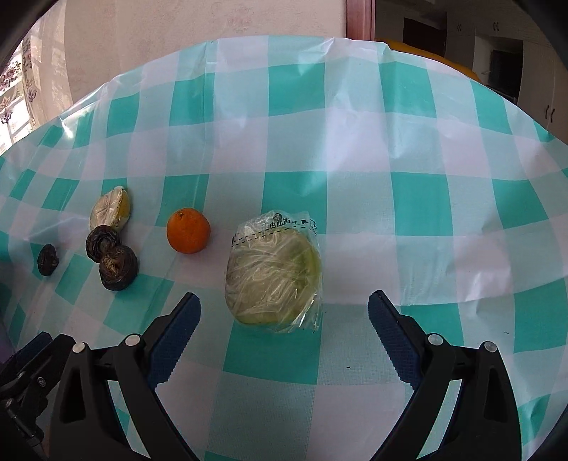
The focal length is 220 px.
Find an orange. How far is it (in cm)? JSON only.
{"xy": [188, 231], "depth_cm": 16.0}
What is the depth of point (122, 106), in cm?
18.9
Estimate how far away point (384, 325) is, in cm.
8.8
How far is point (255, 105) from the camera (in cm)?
18.7
